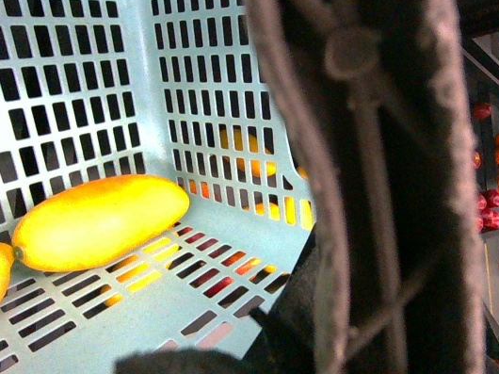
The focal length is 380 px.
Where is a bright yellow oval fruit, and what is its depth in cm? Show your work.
Position in the image: (97, 220)
Edge pixels: (84, 184), (115, 259)
Size in the image = sqrt((115 - 84)^2 + (259 - 184)^2) = 81 px
Actual size ≈ 6.0 cm
Distance = focal length * actual size / size in the image = 380 * 6.0 / 81 = 28.1 cm
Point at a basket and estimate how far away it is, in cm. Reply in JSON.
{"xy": [130, 73], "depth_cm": 31.7}
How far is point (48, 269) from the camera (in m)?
0.26
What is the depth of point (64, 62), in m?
0.27
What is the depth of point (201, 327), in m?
0.24
